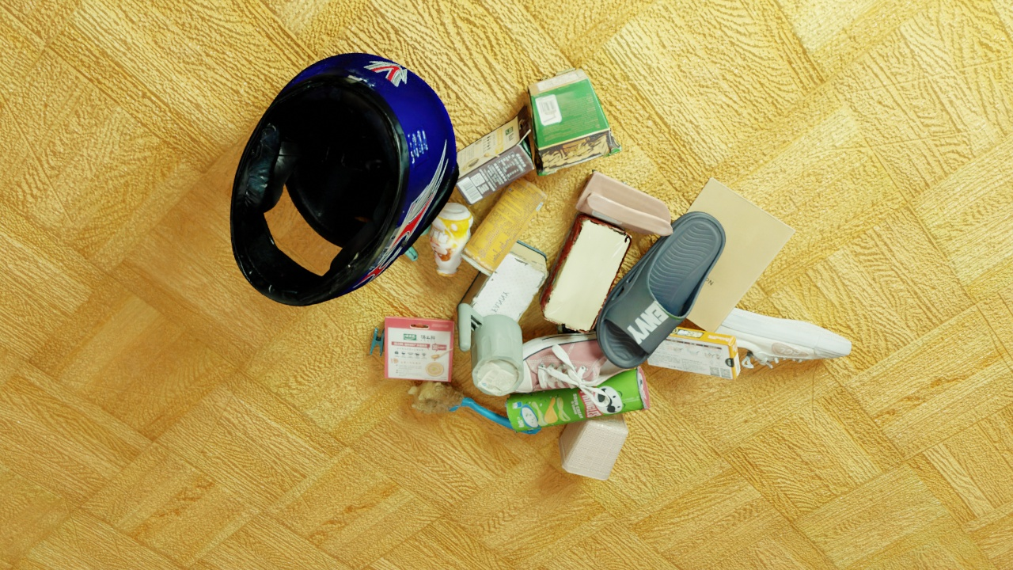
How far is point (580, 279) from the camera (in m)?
1.057
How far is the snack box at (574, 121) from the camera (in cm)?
97.6
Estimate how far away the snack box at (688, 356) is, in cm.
118.0
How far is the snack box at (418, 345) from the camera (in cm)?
120.2
